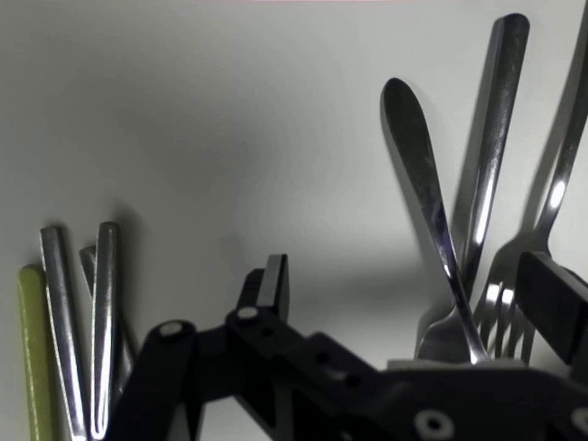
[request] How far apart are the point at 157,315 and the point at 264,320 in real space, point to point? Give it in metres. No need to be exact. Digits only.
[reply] 0.11
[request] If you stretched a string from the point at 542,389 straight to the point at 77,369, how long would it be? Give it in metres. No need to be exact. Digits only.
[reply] 0.21
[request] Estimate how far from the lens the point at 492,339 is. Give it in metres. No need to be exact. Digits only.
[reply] 0.18
